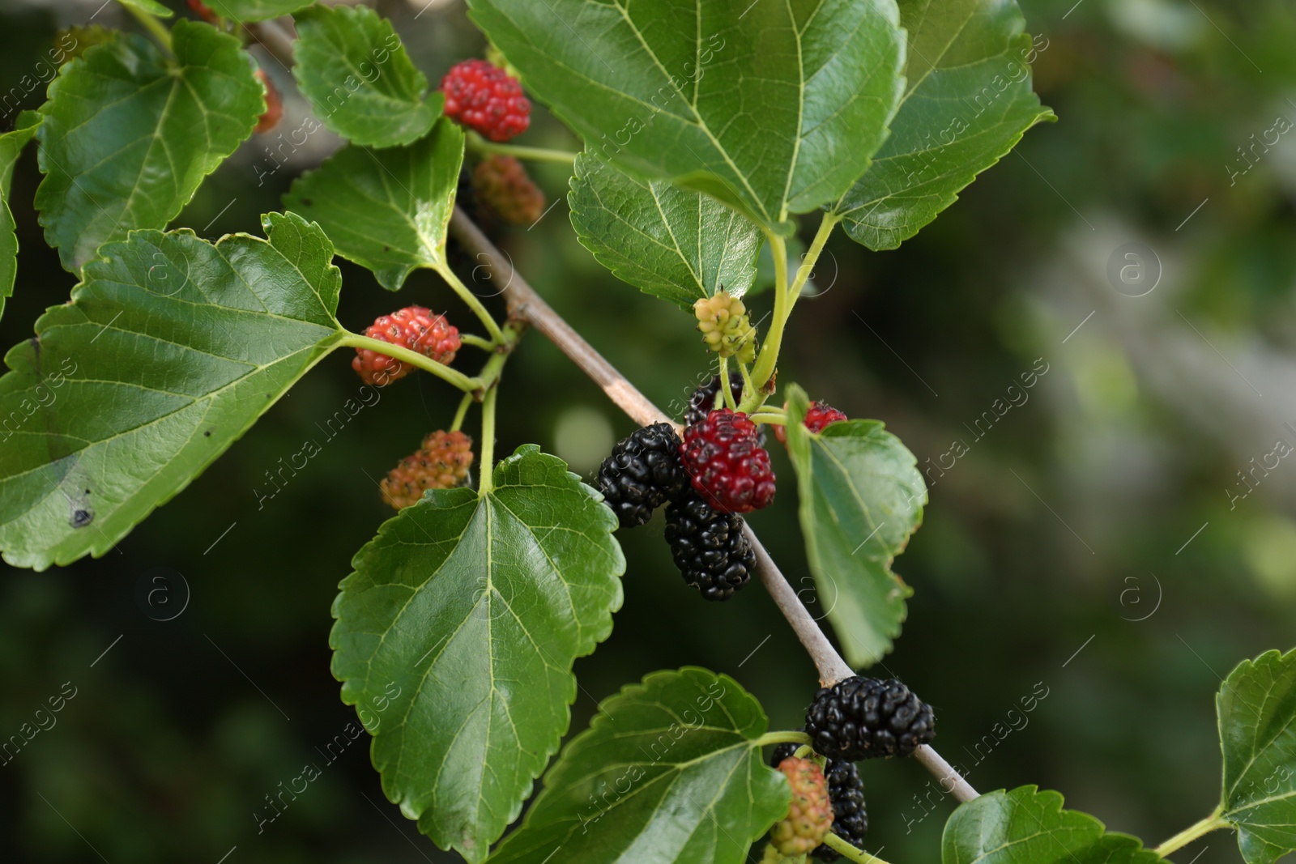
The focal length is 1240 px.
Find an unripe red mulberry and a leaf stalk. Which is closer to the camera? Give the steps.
Unripe red mulberry: at (408, 337), depth ≈ 22.6 cm
Leaf stalk: at (520, 151), depth ≈ 27.0 cm
Depths: 22.6 < 27.0
Answer: unripe red mulberry
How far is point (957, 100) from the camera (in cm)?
21.6
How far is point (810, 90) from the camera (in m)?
0.20
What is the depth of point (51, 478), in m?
0.19
